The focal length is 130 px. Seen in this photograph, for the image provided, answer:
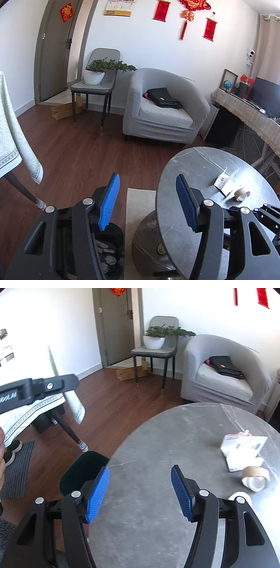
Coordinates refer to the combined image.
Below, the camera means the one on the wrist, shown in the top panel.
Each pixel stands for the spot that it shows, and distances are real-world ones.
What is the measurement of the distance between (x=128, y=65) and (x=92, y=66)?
1.275ft

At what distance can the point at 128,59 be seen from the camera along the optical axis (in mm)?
1317

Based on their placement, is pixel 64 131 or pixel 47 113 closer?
pixel 64 131

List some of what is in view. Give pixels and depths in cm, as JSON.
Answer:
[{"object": "cardboard box", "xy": [66, 110], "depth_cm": 144.9}, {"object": "round grey marble table", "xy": [191, 163], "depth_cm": 33.7}, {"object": "black trash bin", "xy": [118, 232], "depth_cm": 37.8}, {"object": "grey armchair", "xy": [158, 111], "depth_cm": 105.2}, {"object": "cardboard tape roll", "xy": [242, 194], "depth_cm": 22.5}, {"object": "potted plant", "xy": [94, 75], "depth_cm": 109.1}]

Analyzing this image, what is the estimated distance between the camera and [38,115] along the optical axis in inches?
52.21

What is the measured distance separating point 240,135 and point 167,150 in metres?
1.121

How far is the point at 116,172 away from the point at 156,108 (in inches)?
24.21

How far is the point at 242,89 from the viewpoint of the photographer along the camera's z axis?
1270mm

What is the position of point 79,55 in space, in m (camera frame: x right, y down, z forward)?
(-0.748, -1.029, 1.262)

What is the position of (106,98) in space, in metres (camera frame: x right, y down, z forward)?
(-0.317, -0.379, 1.153)

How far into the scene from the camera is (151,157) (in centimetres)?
113.6

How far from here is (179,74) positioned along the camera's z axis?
140.0 cm

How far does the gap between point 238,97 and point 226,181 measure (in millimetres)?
1257

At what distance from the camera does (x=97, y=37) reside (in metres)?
1.147

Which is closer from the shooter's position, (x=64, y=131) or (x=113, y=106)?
(x=64, y=131)

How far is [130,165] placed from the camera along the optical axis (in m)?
1.004

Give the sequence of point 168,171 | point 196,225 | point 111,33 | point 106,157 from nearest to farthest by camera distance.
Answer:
point 196,225
point 168,171
point 106,157
point 111,33

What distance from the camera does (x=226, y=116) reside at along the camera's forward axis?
136.2cm
